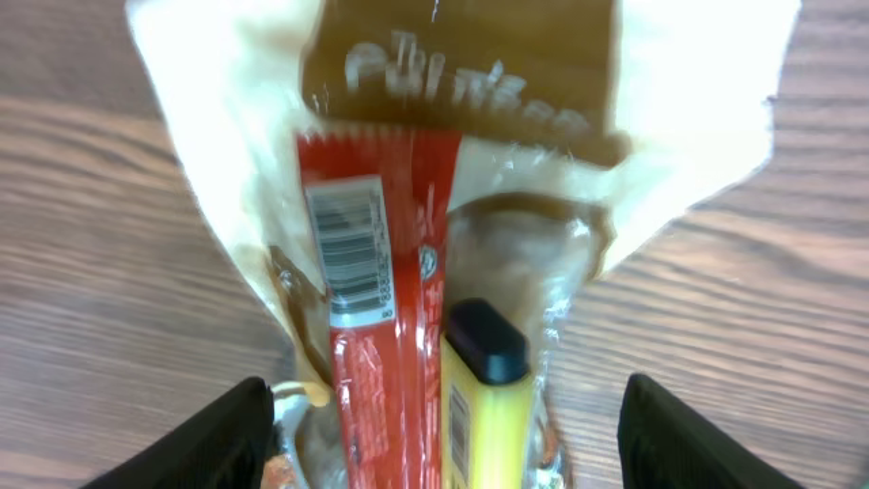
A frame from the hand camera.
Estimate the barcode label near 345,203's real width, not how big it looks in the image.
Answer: 1.5 centimeters
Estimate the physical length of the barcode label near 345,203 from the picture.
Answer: 3.4 centimeters
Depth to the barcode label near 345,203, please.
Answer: 9.4 centimeters
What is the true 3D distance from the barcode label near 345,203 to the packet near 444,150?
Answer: 2.4 centimeters
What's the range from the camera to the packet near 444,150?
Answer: 9.7 centimeters
